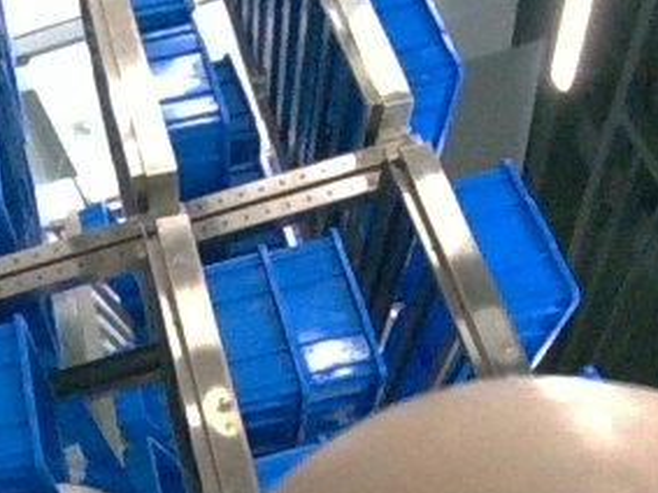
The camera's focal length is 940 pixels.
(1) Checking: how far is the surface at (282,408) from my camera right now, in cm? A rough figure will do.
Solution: Roughly 179 cm from the viewpoint.
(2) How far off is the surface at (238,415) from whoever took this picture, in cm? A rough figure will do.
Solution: 172 cm.
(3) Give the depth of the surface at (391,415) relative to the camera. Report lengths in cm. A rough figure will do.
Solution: The depth is 9 cm.
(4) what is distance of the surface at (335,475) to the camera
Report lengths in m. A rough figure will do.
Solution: Roughly 0.08 m.
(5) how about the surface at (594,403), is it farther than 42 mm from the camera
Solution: yes
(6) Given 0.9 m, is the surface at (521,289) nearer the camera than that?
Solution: no
